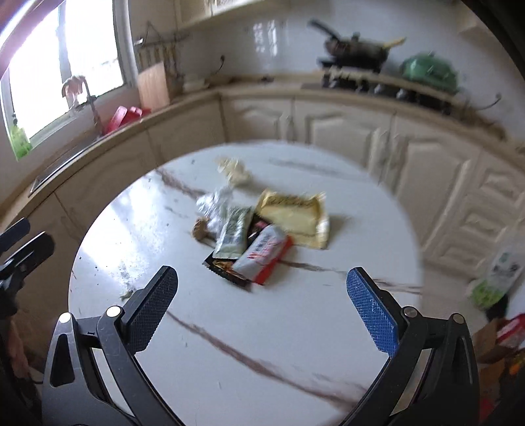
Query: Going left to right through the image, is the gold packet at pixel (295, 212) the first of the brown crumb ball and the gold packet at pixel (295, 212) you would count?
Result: no
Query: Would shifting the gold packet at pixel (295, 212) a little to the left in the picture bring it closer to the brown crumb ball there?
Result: yes
